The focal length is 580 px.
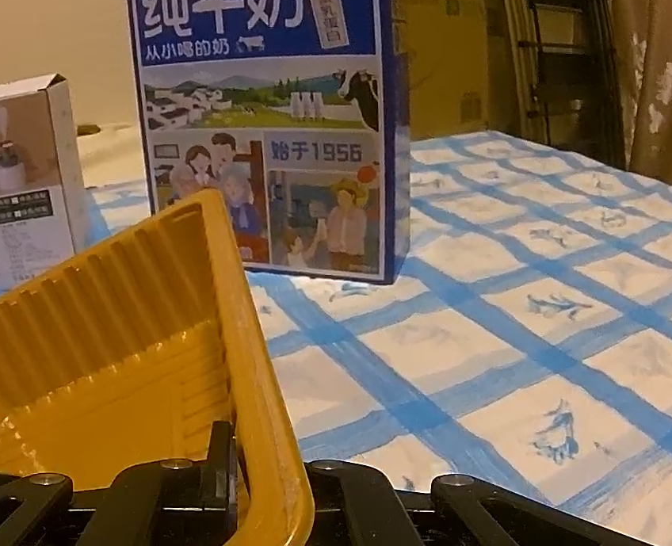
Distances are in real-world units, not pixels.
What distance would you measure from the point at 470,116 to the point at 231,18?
0.706 metres

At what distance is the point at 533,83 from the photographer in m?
1.521

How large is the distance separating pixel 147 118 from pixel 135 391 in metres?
0.299

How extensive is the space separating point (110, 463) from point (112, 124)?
46.29 inches

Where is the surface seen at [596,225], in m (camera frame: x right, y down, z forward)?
(0.294, -0.054, 0.620)

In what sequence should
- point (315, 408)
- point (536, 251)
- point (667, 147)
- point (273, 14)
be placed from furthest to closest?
point (667, 147), point (536, 251), point (273, 14), point (315, 408)

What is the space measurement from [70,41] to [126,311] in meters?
1.098

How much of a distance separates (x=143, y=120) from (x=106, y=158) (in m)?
0.544

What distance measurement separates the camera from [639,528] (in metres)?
0.236

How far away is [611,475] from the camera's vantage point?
0.272 metres

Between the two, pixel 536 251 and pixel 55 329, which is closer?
pixel 55 329

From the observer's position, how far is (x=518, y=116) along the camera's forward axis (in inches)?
60.35

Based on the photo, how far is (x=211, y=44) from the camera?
45.6 cm

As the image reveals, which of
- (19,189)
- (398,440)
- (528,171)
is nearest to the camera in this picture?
(398,440)

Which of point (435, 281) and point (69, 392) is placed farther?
point (435, 281)

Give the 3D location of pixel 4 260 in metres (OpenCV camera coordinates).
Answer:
(-0.304, -0.014, 0.486)

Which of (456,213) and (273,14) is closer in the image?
(273,14)

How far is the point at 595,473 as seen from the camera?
0.901ft

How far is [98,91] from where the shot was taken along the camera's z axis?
121.7cm

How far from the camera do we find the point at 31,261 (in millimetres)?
494

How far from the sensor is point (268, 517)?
0.092m

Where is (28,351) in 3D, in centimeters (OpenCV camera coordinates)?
(-18.1, 4.6, 31.5)

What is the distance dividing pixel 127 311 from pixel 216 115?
0.757ft
